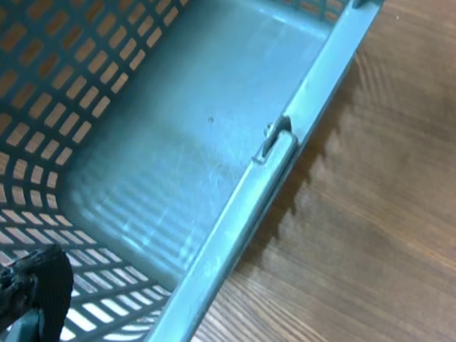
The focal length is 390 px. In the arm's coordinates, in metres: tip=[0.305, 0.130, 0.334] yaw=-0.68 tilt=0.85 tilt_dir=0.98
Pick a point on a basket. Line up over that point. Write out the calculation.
Basket: at (125, 45)
Spot straight below the gripper: (304, 282)
Gap right in the picture ≈ -0.203 m
Gap up in the picture ≈ 0.254 m
Picture right, in the arm's axes = (cos(yaw), sin(yaw)) = (cos(-0.68), sin(-0.68)) = (0.778, -0.629)
Picture up, in the arm's axes = (-sin(yaw), cos(yaw)) = (0.629, 0.778)
Move = gap right × picture right + gap up × picture up = -0.203 × (0.778, -0.629) + 0.254 × (0.629, 0.778) = (0.002, 0.325) m
Target = tip + move = (0.305, 0.130) + (0.002, 0.325) = (0.307, 0.455) m
Distance to move = √(0.002² + 0.325²) = 0.325 m
Already lined up (within 0.02 m)? 0.325 ≥ 0.02, so no
